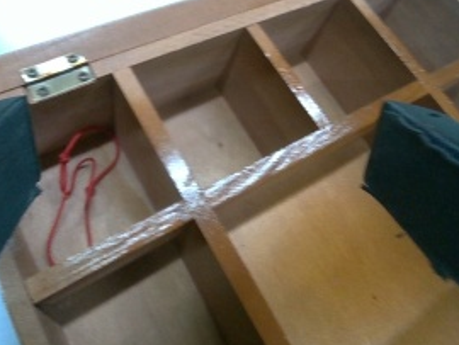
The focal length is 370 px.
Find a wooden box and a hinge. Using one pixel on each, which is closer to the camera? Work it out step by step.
Wooden box: pixel (228, 84), depth ≈ 19.6 cm
Hinge: pixel (55, 77), depth ≈ 13.9 cm
Depths: 13.9 < 19.6
Answer: hinge
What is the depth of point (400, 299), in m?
0.177
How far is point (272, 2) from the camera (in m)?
0.175
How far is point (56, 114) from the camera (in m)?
0.147
